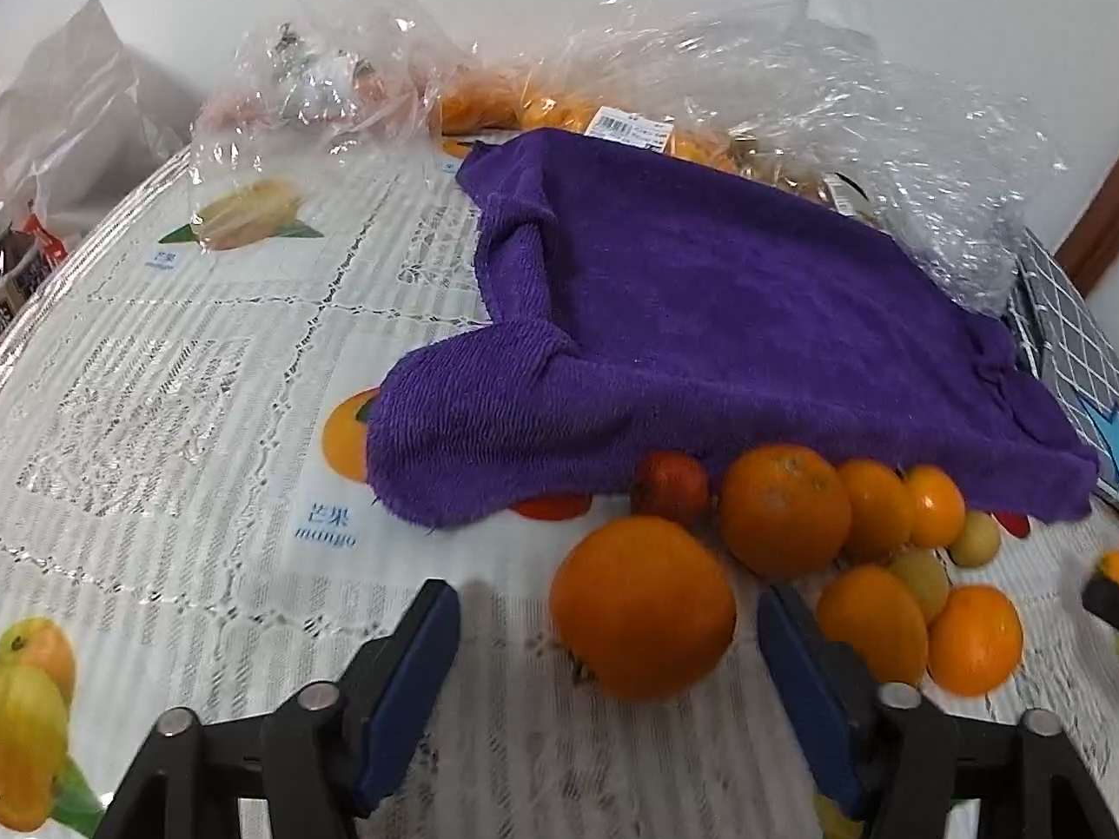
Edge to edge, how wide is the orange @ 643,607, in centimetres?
Something like 3.5 centimetres.
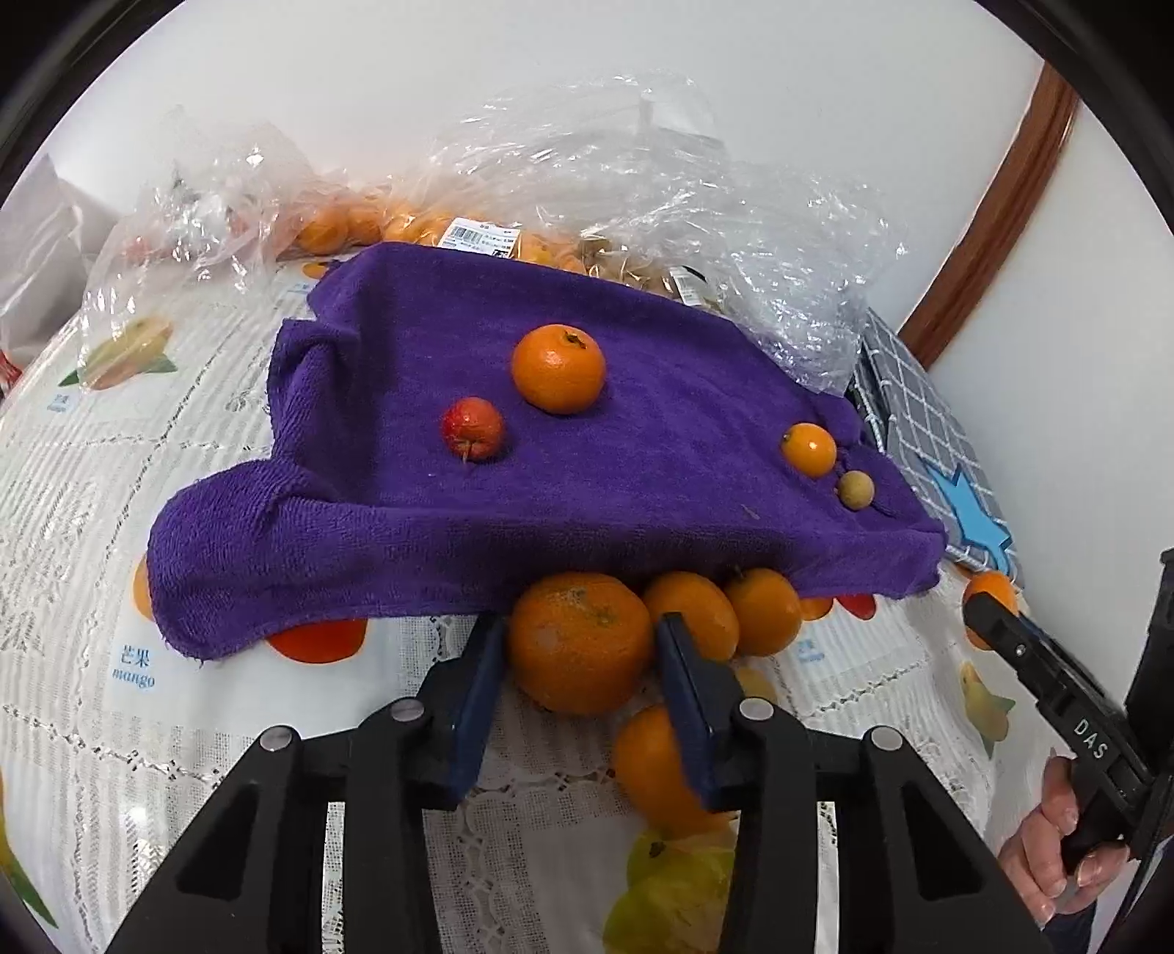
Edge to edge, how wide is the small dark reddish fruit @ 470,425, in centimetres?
Something like 2.4 centimetres.
